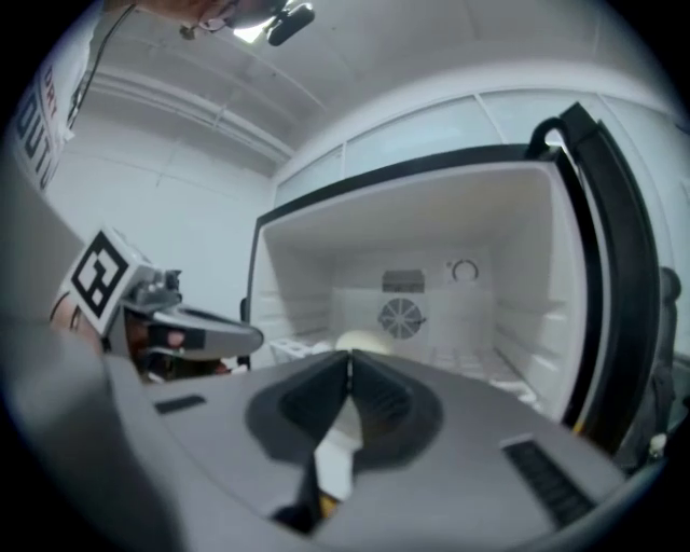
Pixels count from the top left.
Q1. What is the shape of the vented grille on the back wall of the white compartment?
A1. The vented grille is round.

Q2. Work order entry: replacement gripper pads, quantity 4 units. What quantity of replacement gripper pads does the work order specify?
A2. The work order specifies 4 units of replacement gripper pads.

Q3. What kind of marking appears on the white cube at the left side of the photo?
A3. A black-and-white square fiducial marker

Q4. How far away from the viewer does the spot located at (366,343) sit? In cm, please.
A4. 18.5 cm

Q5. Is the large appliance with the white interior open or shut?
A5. The appliance is open.

